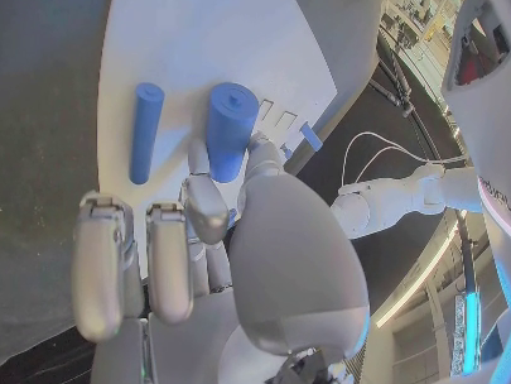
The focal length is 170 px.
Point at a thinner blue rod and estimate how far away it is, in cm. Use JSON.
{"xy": [146, 132], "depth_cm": 7.6}
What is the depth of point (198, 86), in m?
0.097
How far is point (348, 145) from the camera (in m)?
0.681
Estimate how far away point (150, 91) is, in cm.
7.0
